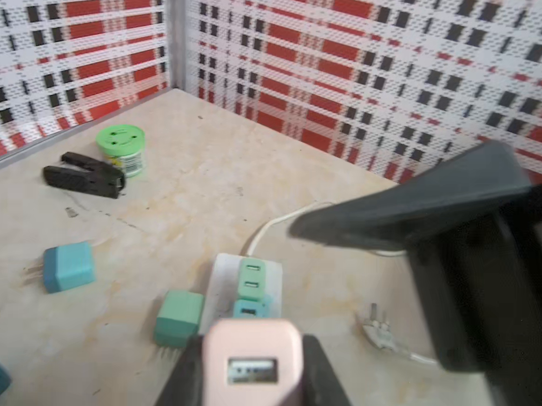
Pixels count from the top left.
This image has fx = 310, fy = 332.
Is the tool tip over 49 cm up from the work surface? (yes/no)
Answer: no
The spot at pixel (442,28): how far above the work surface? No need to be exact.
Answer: 23 cm
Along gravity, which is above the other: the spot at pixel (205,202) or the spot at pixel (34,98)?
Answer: the spot at pixel (34,98)
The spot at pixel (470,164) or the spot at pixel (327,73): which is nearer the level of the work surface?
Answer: the spot at pixel (327,73)
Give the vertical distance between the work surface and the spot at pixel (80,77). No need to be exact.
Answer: 6 cm
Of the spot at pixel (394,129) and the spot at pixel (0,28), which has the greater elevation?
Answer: the spot at pixel (0,28)
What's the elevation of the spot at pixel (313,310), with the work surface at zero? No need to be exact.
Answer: 0 cm
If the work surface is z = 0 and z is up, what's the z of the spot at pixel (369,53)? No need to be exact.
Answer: 17 cm
